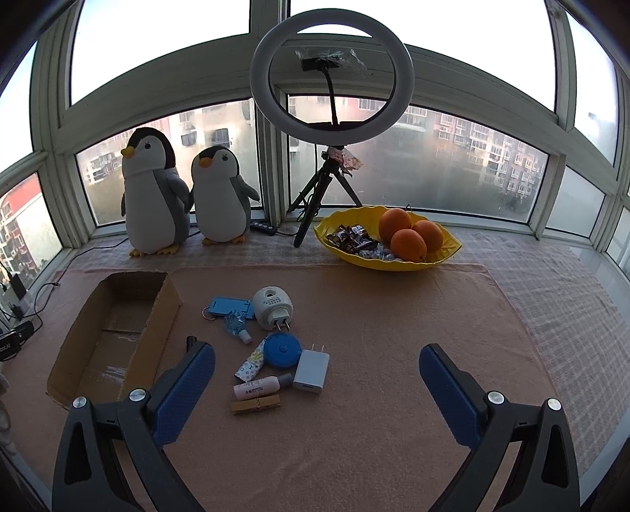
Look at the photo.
By my estimate, pixel x=177, y=321 is 33.8 cm from the camera.
The vector from pixel x=256, y=195 to pixel x=277, y=267 has a length of 15.9 cm.
Measured from the camera, pixel x=334, y=397 is 25.9 cm away.
The range offset of pixel x=256, y=195 beyond pixel x=128, y=350 is 19.4 cm.
The real-world distance between pixel x=248, y=193 and pixel x=334, y=397 is approximately 41.1 cm.
The estimated depth of pixel x=248, y=193 from the camera is 47.0 cm.
The camera's distance to pixel x=463, y=273 comes out to 43.6 cm.
